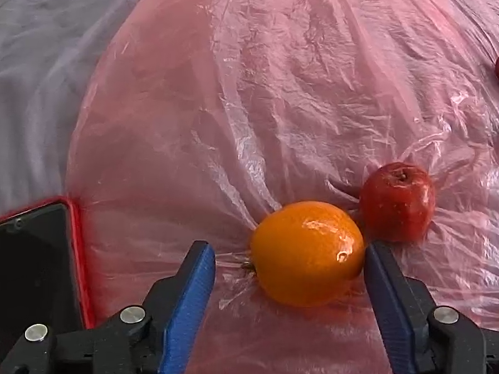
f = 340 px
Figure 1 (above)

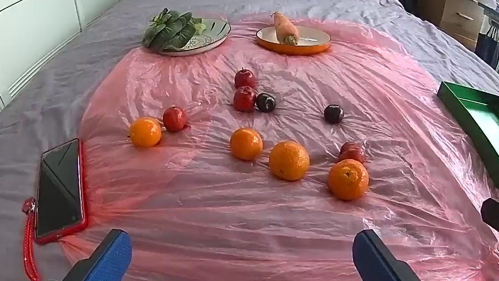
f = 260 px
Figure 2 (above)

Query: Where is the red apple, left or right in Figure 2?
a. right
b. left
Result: b
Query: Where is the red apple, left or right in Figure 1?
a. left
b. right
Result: b
